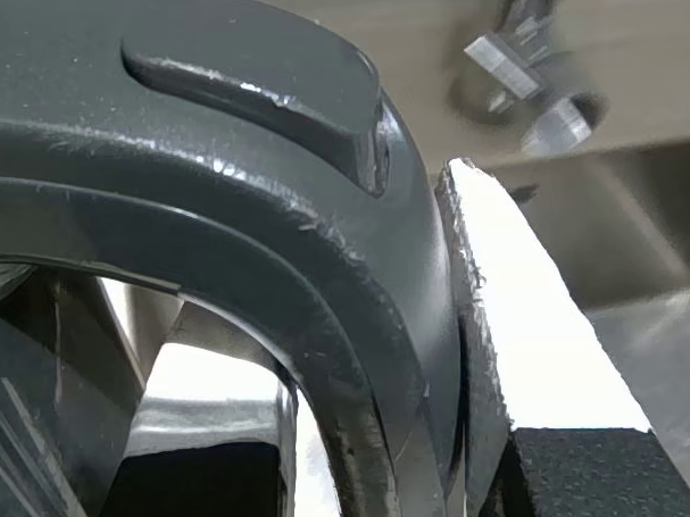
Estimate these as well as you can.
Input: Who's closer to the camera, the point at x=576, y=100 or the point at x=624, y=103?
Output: the point at x=576, y=100
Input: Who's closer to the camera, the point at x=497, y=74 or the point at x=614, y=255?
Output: the point at x=497, y=74
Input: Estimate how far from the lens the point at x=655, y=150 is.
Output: 51.7 centimetres
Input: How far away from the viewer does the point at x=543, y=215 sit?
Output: 54.5 centimetres
